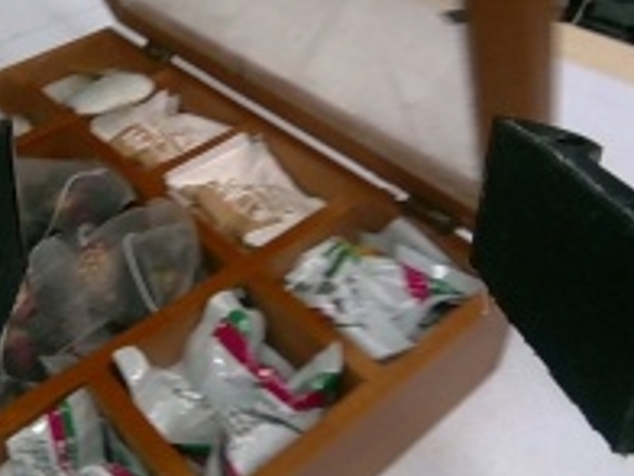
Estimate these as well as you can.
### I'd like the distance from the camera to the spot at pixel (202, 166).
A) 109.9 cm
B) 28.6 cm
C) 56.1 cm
B) 28.6 cm

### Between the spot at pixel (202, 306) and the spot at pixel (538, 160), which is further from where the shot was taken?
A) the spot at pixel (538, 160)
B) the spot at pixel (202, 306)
B) the spot at pixel (202, 306)

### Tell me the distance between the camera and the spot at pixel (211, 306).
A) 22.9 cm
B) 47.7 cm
A) 22.9 cm

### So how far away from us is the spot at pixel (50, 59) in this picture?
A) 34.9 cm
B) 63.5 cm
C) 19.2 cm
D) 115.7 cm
A) 34.9 cm

